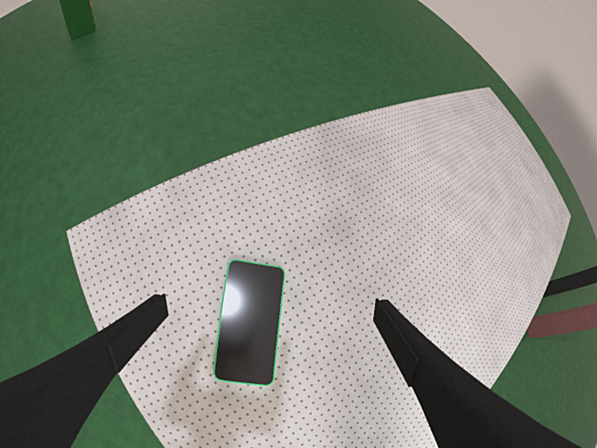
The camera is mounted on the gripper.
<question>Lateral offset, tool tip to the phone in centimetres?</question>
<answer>4.1 centimetres left</answer>
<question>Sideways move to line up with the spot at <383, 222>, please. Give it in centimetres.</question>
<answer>14.5 centimetres right</answer>
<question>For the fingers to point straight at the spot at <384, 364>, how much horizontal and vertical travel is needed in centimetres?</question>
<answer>13.1 centimetres right and 19.0 centimetres down</answer>
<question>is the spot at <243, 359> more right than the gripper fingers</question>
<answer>No</answer>
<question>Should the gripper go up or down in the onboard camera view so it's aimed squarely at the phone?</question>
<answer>Down</answer>
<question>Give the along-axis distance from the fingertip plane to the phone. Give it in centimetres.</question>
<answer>18.5 centimetres</answer>
